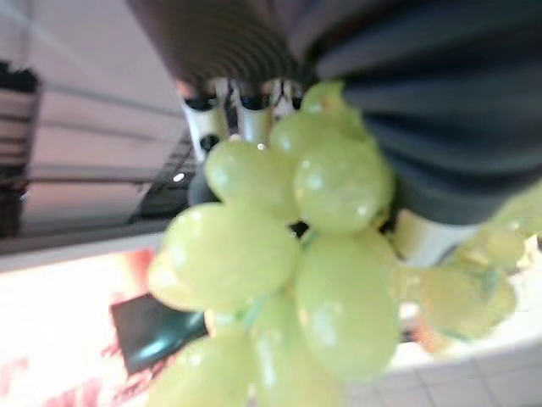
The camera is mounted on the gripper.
How far apart, point to point, are pixel (333, 91) and pixel (177, 81)?
A. 54 mm
B. 12 mm
C. 25 mm
Answer: A
What is the distance between the camera and pixel (483, 214)?
A. 30 mm
B. 64 mm
C. 6 mm
D. 14 mm
Answer: B
whats closer to the camera pixel (296, 358) or pixel (177, 81)
A. pixel (177, 81)
B. pixel (296, 358)
Answer: B
When you look at this photo, can you tell me which of the two, pixel (408, 325) or pixel (319, 376), is positioned farther away from the camera that took it?
A. pixel (319, 376)
B. pixel (408, 325)
Answer: B
